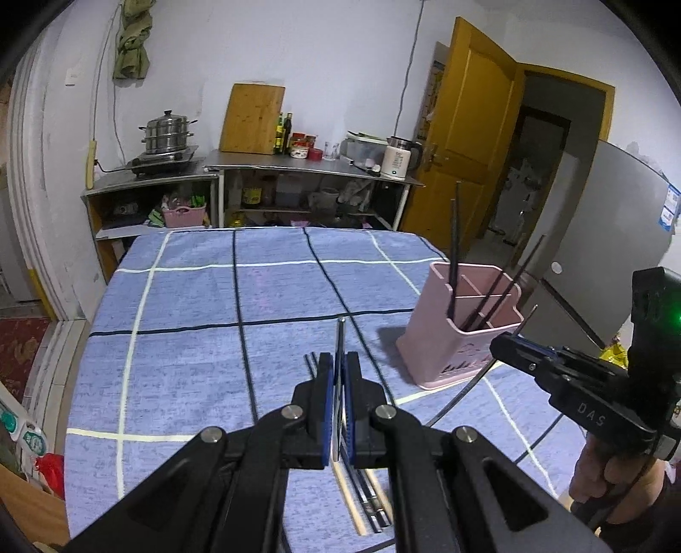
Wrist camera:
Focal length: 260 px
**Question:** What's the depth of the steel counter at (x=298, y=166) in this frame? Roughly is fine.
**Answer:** It's 1.16 meters away.

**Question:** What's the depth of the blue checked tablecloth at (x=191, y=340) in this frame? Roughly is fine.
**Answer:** It's 0.30 meters away.

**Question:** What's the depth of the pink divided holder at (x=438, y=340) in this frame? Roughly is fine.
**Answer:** It's 0.29 meters away.

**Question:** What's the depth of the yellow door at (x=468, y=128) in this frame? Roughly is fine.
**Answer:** It's 1.30 meters away.

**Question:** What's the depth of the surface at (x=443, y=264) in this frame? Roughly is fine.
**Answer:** It's 0.32 meters away.

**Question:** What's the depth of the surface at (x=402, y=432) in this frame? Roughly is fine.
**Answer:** It's 0.07 meters away.

